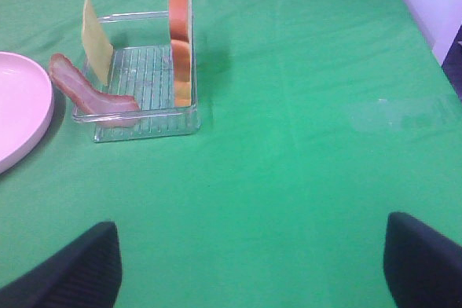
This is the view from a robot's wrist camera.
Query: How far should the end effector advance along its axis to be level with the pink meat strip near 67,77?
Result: 0.315 m.
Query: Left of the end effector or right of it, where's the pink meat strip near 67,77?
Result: Left.
